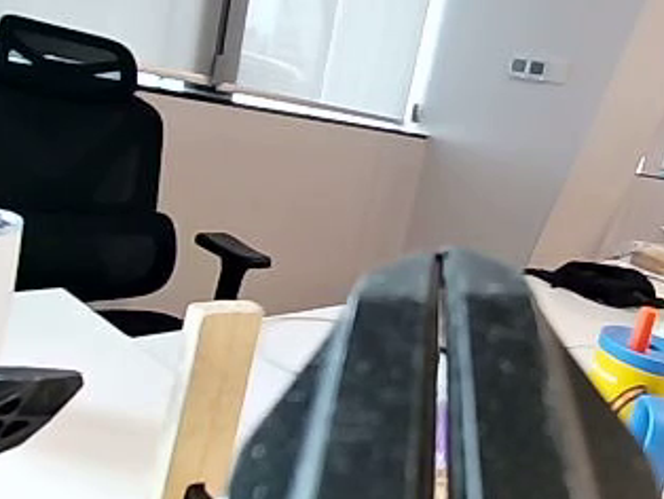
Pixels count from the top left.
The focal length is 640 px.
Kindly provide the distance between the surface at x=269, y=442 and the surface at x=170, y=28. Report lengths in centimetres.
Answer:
204 cm.
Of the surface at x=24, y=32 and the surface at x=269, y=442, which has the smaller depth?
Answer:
The surface at x=269, y=442.
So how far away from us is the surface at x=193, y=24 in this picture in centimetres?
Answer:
198 cm.
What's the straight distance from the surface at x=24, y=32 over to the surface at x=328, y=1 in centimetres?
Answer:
108 cm.
